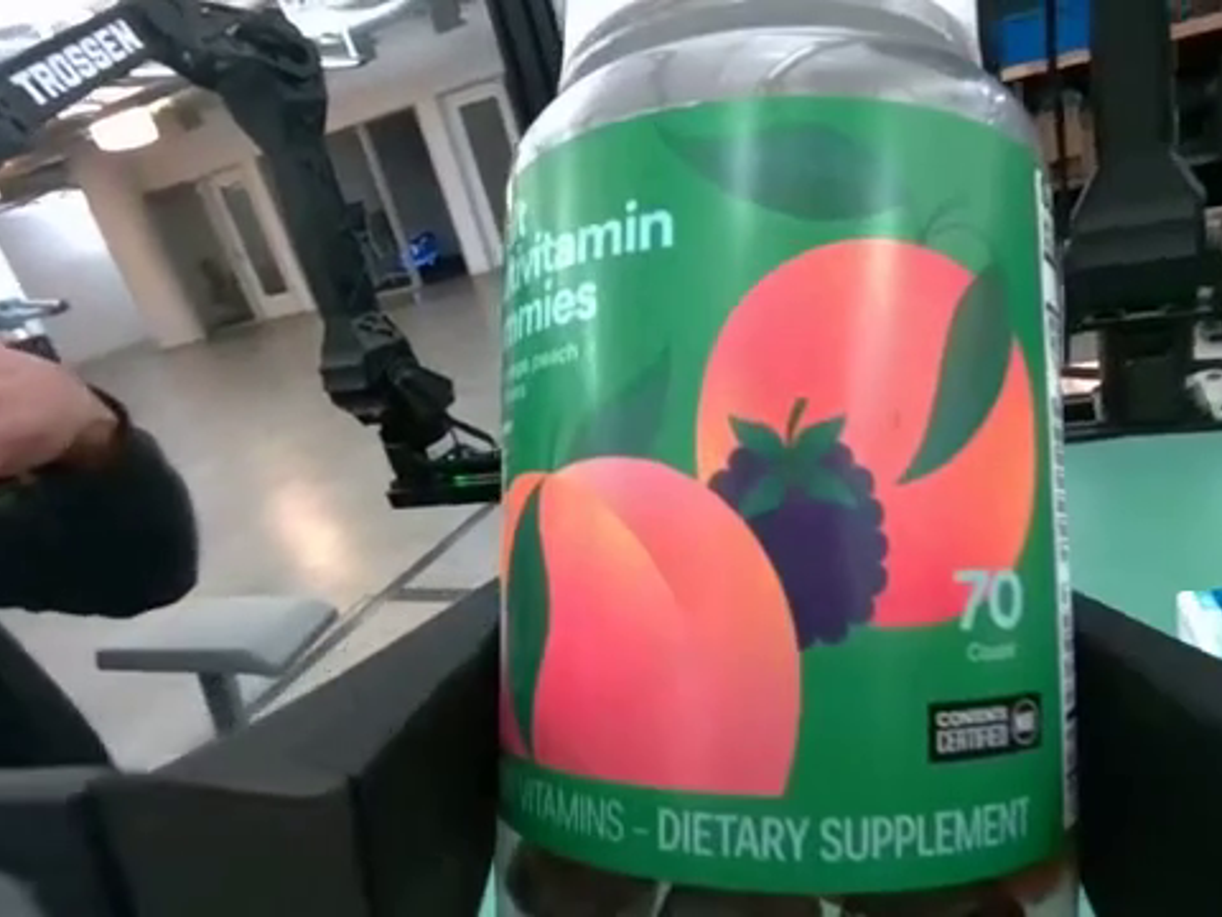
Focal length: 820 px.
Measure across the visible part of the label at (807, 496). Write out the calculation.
True size ≈ 5.3 cm
Edge pixels: (504, 499), (1057, 494)
Apparent size = sqrt((1057 - 504)^2 + (499 - 494)^2) = 553 px
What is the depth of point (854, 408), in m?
0.070
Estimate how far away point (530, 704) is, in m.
0.076
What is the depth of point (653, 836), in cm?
6.9
